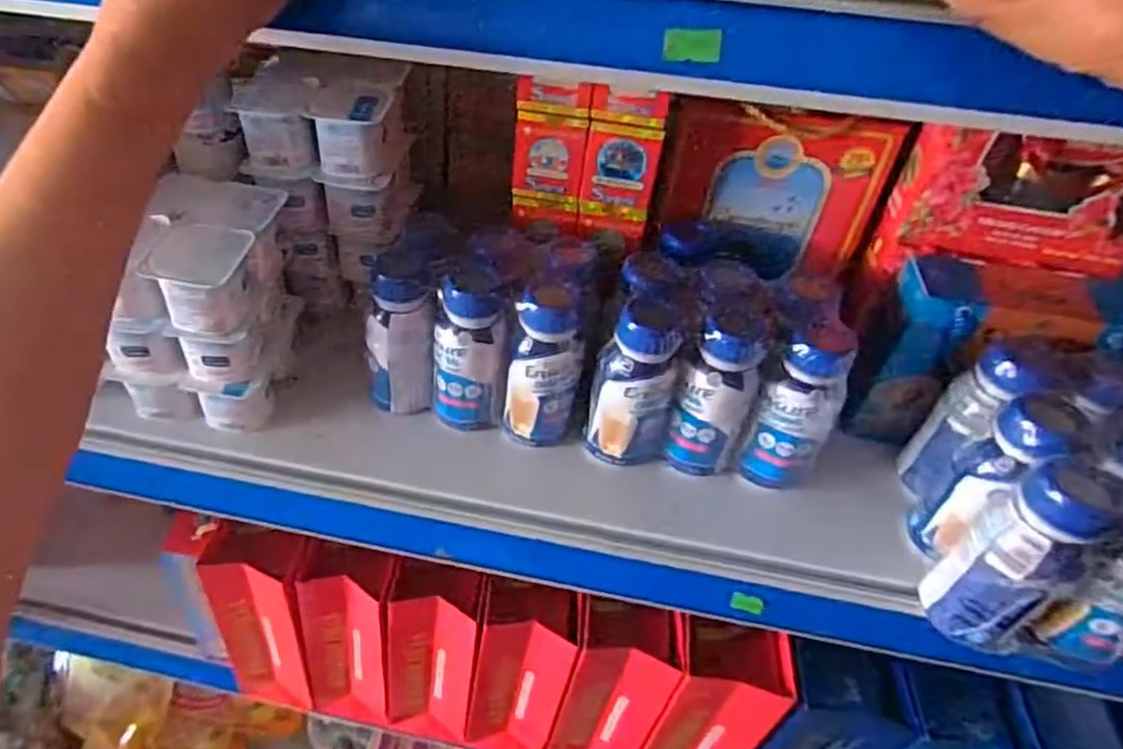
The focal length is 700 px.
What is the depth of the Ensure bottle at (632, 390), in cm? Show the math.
Edge pixels: (653, 297), (616, 465)
True size ≈ 13.1 cm
Size in pixels = sqrt((653 - 616)^2 + (465 - 297)^2) = 172 px
Depth = focal length * true size / size in pixels = 700 * 13.1 / 172 = 53.3 cm
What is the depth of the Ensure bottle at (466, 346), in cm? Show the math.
Edge pixels: (475, 263), (466, 431)
True size ≈ 13.3 cm
Size in pixels = sqrt((475 - 466)^2 + (431 - 263)^2) = 168 px
Depth = focal length * true size / size in pixels = 700 * 13.3 / 168 = 55.4 cm
